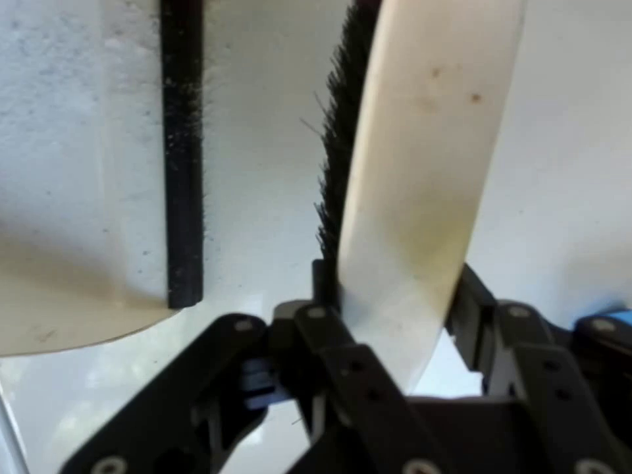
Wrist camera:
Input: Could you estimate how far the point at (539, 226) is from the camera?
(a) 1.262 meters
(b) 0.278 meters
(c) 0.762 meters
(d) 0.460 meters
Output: b
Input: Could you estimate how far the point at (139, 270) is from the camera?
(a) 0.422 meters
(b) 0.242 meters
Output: b
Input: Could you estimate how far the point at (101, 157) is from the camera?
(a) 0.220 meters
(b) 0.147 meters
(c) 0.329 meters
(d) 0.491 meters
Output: a
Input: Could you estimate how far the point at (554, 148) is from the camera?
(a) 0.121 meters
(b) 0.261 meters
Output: b
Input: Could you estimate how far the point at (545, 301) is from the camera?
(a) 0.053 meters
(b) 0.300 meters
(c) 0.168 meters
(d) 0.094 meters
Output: b
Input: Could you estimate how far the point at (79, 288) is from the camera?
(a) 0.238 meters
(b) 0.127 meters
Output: a
